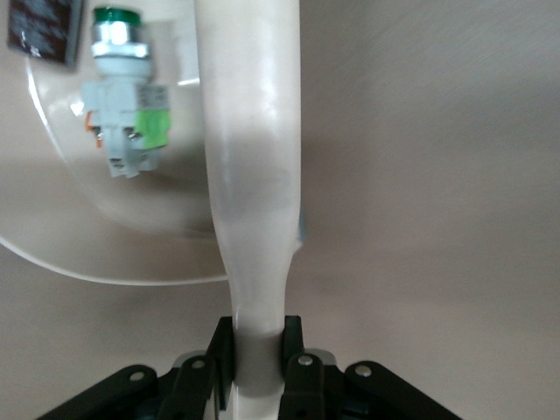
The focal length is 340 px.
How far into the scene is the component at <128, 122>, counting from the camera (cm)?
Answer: 17.3 cm
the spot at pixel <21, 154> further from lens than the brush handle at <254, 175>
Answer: Yes
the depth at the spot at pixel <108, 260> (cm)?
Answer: 20.1 cm
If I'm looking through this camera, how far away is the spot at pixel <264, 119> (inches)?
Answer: 4.7 in
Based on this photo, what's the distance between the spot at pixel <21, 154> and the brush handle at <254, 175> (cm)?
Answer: 16.3 cm
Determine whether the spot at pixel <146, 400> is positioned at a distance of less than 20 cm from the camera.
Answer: Yes
